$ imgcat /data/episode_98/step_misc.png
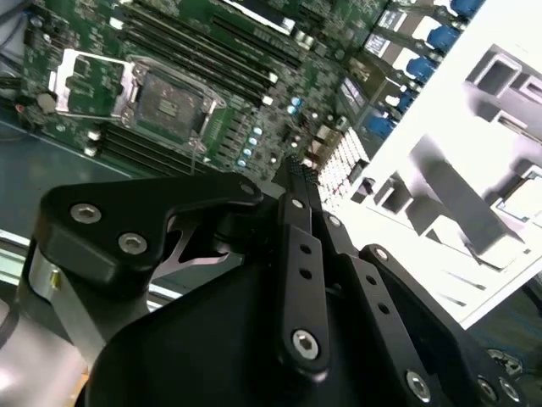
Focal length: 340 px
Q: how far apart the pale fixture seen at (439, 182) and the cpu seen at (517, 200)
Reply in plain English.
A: In the real scene, the pale fixture seen at (439, 182) and the cpu seen at (517, 200) are separated by 102 mm, point to point.
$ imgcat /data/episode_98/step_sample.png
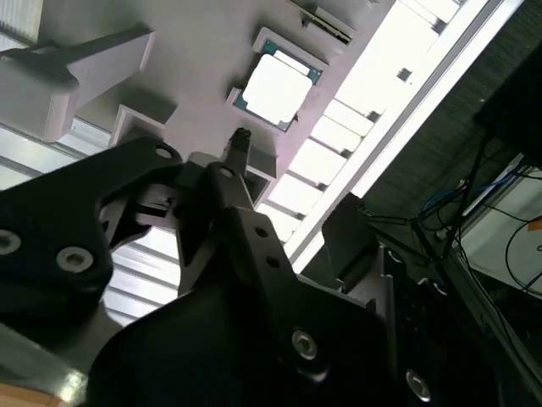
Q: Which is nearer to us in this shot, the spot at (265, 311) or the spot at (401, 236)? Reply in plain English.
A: In the depth comparison of the spot at (265, 311) and the spot at (401, 236), the closer one is the spot at (265, 311).
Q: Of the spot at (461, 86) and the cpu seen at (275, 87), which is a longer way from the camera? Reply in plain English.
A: Of the spot at (461, 86) and the cpu seen at (275, 87), the more distant from the viewpoint is the spot at (461, 86).
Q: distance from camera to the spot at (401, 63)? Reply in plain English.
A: The spot at (401, 63) has a depth from the camera of 262 mm.
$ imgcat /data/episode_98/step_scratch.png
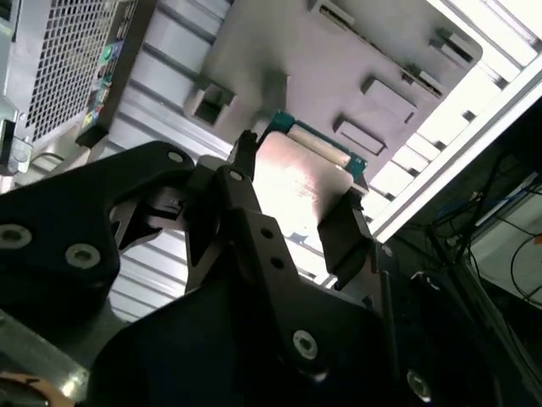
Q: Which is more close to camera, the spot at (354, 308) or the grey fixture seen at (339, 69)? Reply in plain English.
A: Between the spot at (354, 308) and the grey fixture seen at (339, 69), the one that comes first in depth is the spot at (354, 308).
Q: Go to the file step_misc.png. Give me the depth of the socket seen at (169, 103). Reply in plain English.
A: The camera depth at the socket seen at (169, 103) is 340 mm.
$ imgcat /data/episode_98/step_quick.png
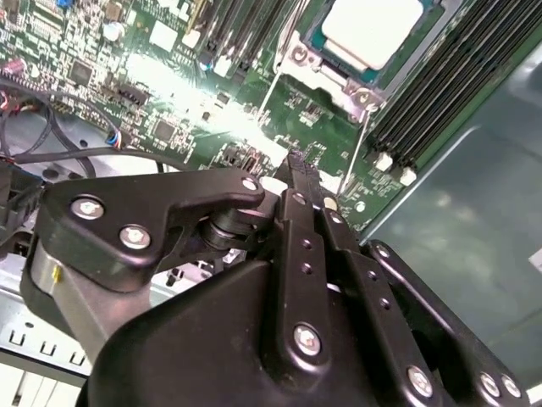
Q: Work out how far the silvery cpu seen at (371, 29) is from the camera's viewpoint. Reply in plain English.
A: The distance between the camera and the silvery cpu seen at (371, 29) comes out to 181 mm.
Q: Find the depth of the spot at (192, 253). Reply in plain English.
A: The estimated depth of the spot at (192, 253) from the camera is 103 mm.
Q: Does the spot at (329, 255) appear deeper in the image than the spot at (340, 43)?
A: nope
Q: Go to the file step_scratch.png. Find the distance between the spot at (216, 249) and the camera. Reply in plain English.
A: The spot at (216, 249) appears at a camera distance of 92 mm.
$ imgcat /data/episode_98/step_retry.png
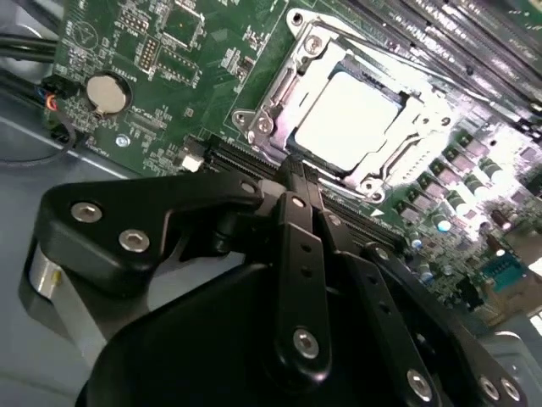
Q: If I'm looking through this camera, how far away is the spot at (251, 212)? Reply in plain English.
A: The z-distance from the camera to the spot at (251, 212) is 113 mm.
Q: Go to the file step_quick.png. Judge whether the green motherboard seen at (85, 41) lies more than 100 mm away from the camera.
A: yep
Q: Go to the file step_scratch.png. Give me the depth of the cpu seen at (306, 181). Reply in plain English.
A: Measured from the camera, the cpu seen at (306, 181) is 143 mm away.
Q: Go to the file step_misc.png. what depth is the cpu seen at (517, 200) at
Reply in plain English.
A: The image puts the cpu seen at (517, 200) at a depth of 385 mm.
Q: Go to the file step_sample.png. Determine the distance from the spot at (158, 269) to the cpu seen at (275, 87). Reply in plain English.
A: A string stretched from the spot at (158, 269) to the cpu seen at (275, 87) would measure 247 mm.
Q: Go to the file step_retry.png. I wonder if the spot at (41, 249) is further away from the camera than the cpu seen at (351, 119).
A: nope
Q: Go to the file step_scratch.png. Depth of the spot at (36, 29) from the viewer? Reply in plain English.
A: In camera coordinates, the spot at (36, 29) has a depth of 174 mm.
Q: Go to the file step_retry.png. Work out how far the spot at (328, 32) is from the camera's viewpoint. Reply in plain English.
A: The spot at (328, 32) has a depth from the camera of 154 mm.
